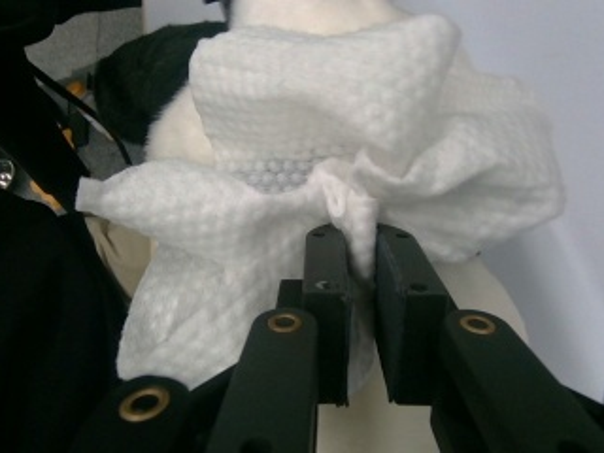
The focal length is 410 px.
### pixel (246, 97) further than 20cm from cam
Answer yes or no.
no

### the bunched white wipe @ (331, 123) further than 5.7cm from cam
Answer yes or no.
yes

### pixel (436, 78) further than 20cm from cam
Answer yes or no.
no

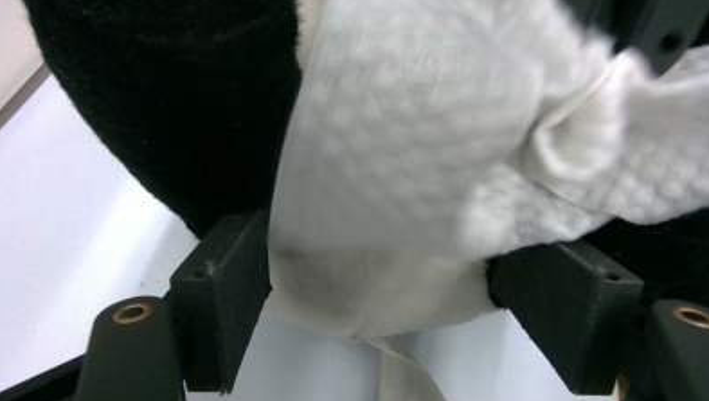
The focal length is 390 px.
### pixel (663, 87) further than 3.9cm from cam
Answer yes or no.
yes

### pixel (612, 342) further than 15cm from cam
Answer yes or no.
no

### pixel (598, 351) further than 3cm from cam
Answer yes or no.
yes

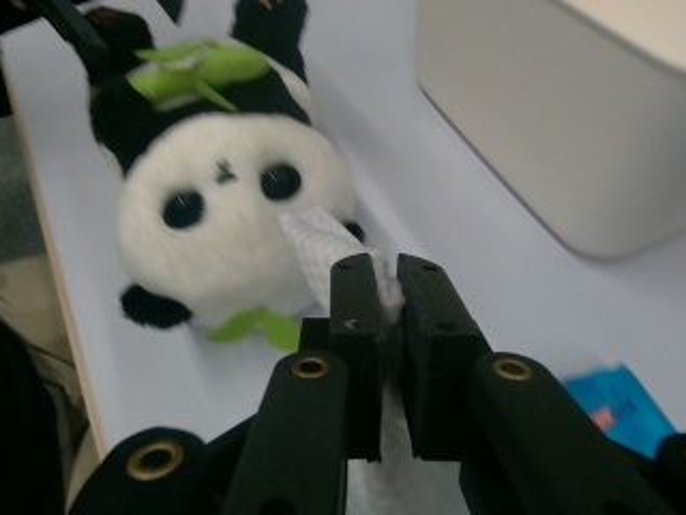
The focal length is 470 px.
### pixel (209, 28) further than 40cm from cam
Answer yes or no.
yes

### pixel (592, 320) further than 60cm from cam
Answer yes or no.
no

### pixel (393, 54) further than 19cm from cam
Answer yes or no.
yes

